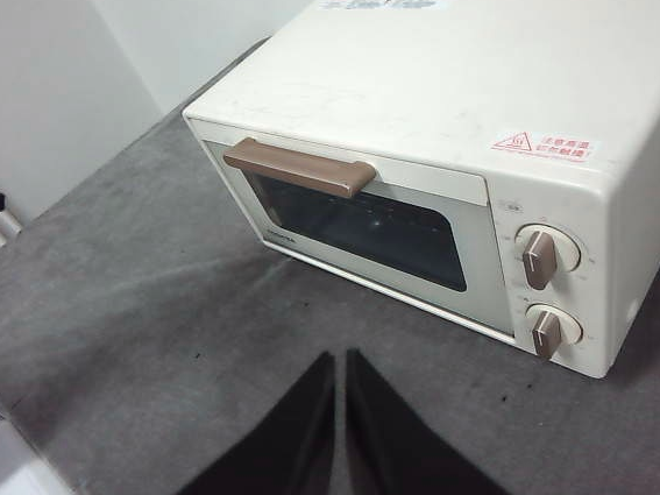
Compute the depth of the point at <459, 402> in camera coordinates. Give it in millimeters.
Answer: 413 mm
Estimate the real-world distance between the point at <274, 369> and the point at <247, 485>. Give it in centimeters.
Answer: 43.3 cm
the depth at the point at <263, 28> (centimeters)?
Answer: 108.2 cm
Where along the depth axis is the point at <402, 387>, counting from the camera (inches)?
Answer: 17.3 in
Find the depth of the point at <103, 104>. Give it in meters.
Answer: 1.545 m
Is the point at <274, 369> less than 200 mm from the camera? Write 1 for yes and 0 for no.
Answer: 0
